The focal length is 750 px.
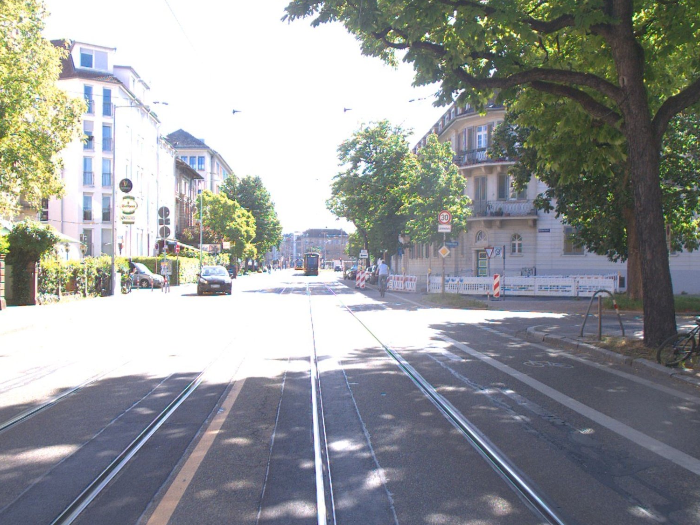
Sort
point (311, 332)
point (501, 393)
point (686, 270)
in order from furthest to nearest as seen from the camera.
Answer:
point (686, 270) > point (311, 332) > point (501, 393)

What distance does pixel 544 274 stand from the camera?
156ft

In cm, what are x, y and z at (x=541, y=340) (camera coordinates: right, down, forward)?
(436, 170, 1732)

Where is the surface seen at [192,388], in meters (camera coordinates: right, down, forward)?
(-2.04, 1.56, 9.73)

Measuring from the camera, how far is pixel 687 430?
24.3 ft

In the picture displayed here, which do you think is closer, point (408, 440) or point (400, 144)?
point (408, 440)

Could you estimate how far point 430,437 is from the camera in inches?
272

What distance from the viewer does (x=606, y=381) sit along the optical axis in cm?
1070

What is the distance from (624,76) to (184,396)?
9525mm

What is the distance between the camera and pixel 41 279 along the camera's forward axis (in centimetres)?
2675

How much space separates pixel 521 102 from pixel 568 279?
25.0 meters

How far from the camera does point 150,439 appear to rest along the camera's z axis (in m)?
6.72

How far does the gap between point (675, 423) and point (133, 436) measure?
17.6ft

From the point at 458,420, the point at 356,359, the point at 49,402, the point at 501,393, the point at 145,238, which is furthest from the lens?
the point at 145,238

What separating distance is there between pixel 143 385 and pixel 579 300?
2922 cm

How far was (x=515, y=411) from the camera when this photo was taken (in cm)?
815

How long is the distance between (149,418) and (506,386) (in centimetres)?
470

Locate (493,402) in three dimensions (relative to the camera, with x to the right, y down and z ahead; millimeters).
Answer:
(1653, 1532, 8711)

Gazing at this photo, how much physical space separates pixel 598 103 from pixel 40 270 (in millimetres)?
20205

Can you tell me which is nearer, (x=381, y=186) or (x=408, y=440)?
(x=408, y=440)

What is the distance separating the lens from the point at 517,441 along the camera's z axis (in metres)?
6.86

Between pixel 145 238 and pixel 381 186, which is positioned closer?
pixel 381 186

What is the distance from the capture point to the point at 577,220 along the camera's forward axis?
32.9 metres
